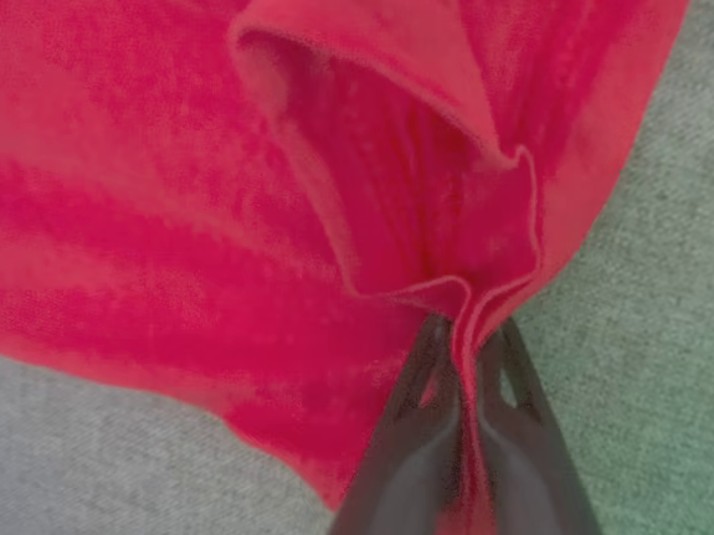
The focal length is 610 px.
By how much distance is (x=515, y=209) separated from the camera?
0.085m

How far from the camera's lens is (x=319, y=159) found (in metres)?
0.093

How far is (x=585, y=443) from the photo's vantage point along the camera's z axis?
94mm

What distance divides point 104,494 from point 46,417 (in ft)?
0.061

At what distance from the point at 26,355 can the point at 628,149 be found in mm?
113

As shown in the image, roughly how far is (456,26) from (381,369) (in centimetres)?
5.4

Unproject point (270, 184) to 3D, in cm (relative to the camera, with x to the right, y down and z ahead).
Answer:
(-1.4, -1.3, 10.1)

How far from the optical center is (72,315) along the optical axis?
120mm

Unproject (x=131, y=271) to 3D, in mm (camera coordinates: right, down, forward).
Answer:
(-39, 0, 115)

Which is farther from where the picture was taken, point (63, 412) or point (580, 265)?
point (63, 412)

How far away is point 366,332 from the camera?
0.102 meters

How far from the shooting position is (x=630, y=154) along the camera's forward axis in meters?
0.082

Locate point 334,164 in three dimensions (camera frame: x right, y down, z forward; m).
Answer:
(-0.003, -0.016, 0.094)

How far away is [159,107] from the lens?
4.11 inches

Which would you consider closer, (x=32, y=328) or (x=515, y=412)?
(x=515, y=412)

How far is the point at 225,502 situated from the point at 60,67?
81mm

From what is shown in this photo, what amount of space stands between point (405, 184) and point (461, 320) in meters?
0.022

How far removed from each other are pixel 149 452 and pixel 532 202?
8.6 centimetres

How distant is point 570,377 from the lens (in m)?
0.093

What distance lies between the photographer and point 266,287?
107 mm

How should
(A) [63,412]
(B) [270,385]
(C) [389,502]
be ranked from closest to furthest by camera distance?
(C) [389,502]
(B) [270,385]
(A) [63,412]

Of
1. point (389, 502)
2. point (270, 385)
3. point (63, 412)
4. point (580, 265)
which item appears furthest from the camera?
point (63, 412)

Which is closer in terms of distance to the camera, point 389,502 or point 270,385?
point 389,502
